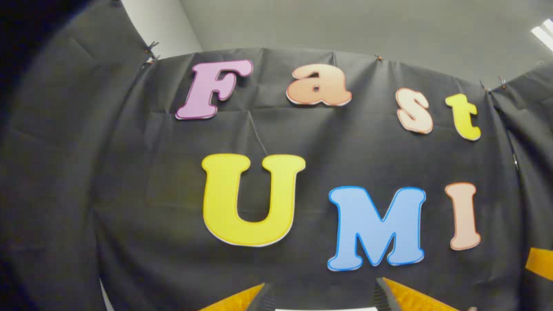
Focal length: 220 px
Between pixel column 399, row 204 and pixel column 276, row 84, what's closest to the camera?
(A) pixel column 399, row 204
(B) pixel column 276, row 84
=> (A) pixel column 399, row 204
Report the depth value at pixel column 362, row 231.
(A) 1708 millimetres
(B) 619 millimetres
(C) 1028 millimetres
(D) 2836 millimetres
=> (B) 619 millimetres
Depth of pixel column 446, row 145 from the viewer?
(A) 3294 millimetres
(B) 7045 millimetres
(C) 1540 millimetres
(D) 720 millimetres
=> (D) 720 millimetres
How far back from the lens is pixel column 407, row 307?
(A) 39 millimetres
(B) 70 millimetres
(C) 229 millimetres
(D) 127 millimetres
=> (B) 70 millimetres
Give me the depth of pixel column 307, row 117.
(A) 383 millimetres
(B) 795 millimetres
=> (B) 795 millimetres
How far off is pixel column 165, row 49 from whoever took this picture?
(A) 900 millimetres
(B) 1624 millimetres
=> (B) 1624 millimetres
